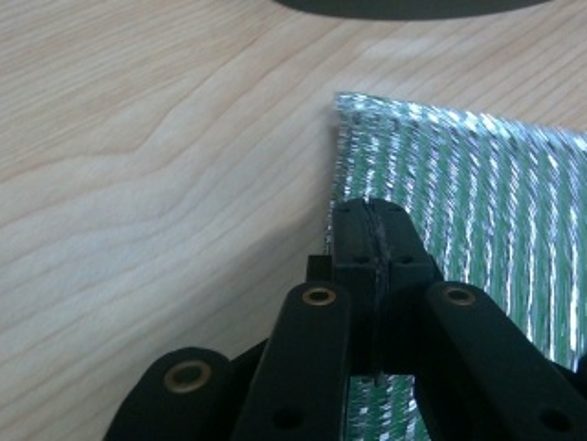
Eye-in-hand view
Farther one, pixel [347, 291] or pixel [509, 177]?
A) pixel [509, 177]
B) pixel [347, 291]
A)
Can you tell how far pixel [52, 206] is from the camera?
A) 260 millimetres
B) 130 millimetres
B)
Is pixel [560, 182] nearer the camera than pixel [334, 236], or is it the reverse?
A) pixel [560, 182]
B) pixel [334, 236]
B)
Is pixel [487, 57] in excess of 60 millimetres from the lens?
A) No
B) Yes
B)
